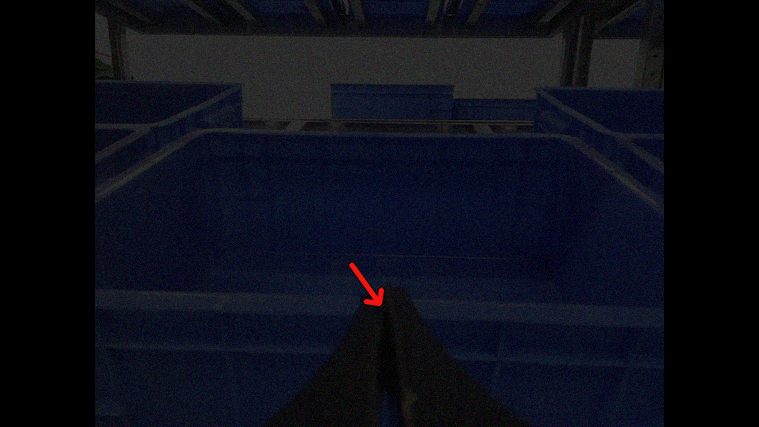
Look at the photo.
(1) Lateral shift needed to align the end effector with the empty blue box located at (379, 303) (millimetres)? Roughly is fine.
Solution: left by 2 millimeters
